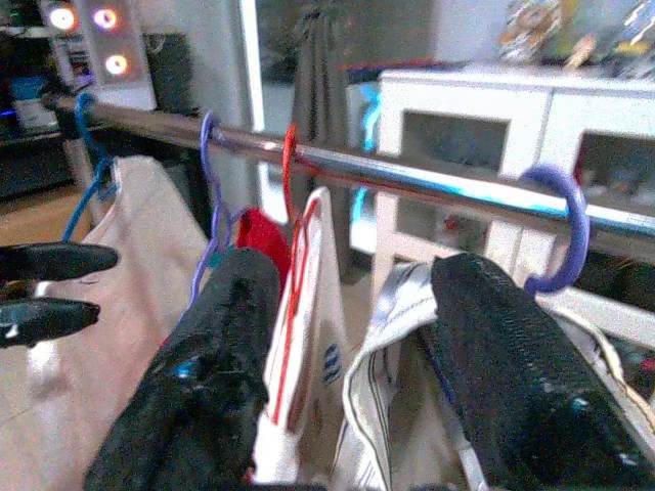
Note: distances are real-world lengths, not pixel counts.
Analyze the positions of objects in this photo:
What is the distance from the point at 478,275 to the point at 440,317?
2.0 cm

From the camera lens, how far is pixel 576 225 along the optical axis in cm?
16.2

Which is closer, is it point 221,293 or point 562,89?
point 221,293

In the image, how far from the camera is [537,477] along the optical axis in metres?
0.06

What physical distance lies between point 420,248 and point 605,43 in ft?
1.96

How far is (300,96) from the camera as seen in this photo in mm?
1258

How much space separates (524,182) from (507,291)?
0.13m

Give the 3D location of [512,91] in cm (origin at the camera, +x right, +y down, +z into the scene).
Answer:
(32.8, -26.5, 73.7)

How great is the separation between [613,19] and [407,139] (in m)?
0.50

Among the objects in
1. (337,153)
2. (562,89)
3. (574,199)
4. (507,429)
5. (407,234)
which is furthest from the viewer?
(407,234)

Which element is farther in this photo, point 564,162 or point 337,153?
point 564,162

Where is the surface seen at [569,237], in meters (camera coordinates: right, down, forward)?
(0.102, -0.001, 0.175)

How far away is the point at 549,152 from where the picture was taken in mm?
730

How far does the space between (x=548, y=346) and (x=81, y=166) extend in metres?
0.56

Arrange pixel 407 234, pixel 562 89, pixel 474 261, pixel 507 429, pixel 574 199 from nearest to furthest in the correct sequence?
pixel 507 429 < pixel 474 261 < pixel 574 199 < pixel 562 89 < pixel 407 234

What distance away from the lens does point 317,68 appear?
120.7 cm

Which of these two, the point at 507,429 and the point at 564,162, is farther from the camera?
the point at 564,162

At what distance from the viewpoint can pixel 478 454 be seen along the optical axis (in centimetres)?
7.8

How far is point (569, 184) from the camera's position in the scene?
175 millimetres

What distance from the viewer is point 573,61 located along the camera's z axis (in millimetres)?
861

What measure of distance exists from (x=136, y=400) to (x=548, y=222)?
174 millimetres

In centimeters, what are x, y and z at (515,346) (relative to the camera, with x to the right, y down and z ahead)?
(3.0, 1.7, 6.6)

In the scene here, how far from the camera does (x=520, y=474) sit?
6.3cm
